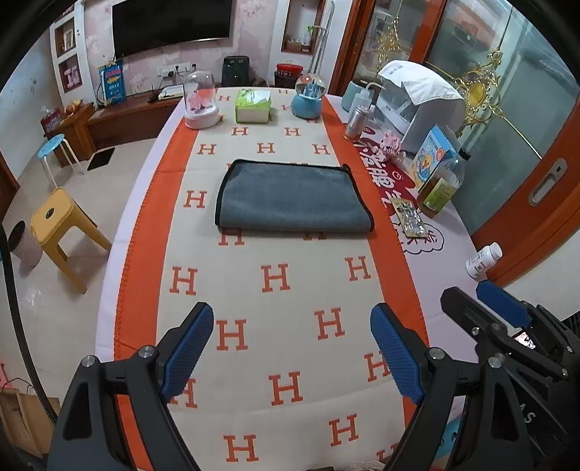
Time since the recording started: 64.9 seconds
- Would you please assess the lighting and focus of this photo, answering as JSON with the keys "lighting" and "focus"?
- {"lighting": "bright", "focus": "mostly sharp"}
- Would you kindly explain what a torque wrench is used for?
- A torque wrench is used to tighten a bolt or nut to a specific torque.
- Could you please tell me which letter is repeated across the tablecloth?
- The letter H
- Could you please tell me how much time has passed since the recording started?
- 64.9 seconds
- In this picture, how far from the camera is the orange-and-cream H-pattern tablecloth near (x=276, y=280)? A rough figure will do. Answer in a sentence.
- The depth at the orange-and-cream H-pattern tablecloth near (x=276, y=280) is 360 millimeters.
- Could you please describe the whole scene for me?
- A robot gripper with black and blue fingers reaches over a long table in a bright room. A folded dark grey cloth lies on the table, with containers, bottles and other household items around the far end and right side. Stools stand on the tiled floor to the left, and a dark screen is mounted on the far wall.
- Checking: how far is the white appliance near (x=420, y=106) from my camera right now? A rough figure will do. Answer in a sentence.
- Looking through the camera, the white appliance near (x=420, y=106) is about 511 millimeters away.
